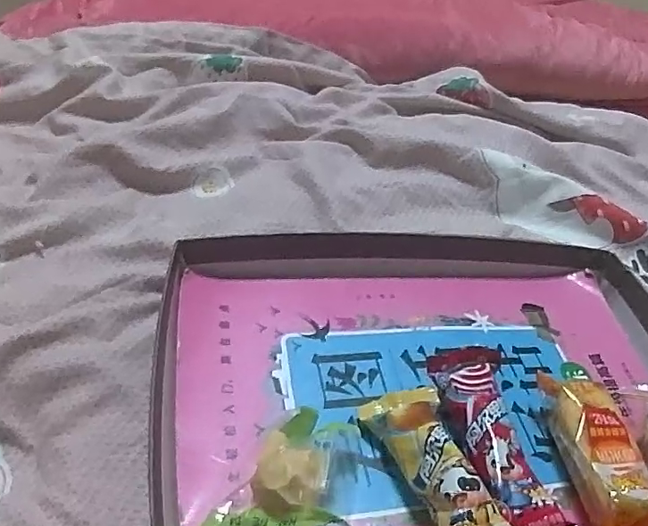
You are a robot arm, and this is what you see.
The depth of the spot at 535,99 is 74.0 centimetres.
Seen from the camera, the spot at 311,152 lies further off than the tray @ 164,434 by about 21.8 centimetres.
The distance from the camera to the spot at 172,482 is 21.7 centimetres.
